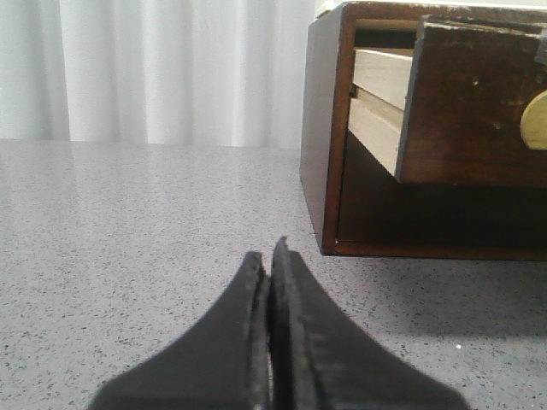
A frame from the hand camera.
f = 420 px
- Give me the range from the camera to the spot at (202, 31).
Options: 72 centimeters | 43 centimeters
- 72 centimeters
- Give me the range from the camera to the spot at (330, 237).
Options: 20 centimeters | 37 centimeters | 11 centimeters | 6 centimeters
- 37 centimeters
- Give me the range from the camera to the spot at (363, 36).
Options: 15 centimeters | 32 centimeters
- 32 centimeters
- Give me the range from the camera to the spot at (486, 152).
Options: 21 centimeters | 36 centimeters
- 21 centimeters
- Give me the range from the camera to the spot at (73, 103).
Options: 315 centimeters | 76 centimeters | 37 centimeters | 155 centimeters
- 76 centimeters
